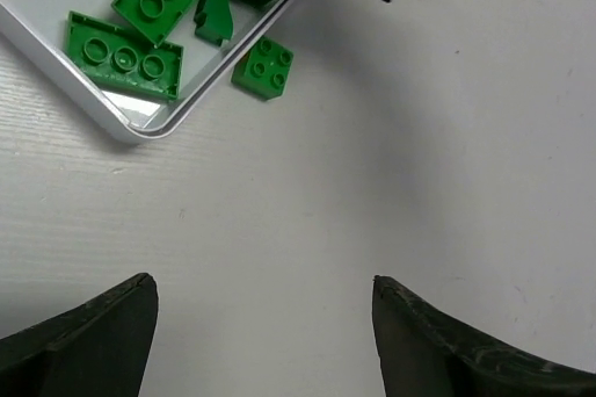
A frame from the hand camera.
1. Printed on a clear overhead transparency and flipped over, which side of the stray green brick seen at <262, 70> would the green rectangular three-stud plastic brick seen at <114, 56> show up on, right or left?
right
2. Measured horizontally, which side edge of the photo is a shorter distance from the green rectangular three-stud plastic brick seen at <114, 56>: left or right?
left
